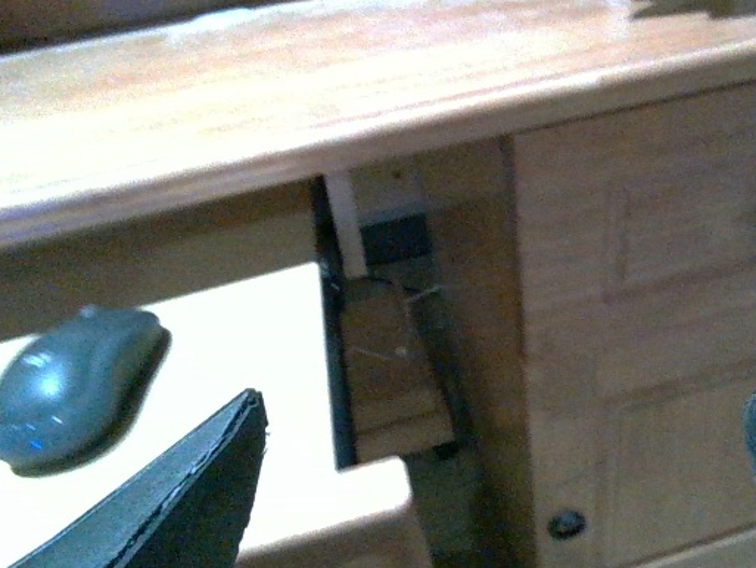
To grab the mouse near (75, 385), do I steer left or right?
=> Left
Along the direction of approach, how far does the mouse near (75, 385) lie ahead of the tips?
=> 11.0cm
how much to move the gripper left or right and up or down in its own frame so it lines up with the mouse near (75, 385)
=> Left by 16.4cm, down by 8.8cm
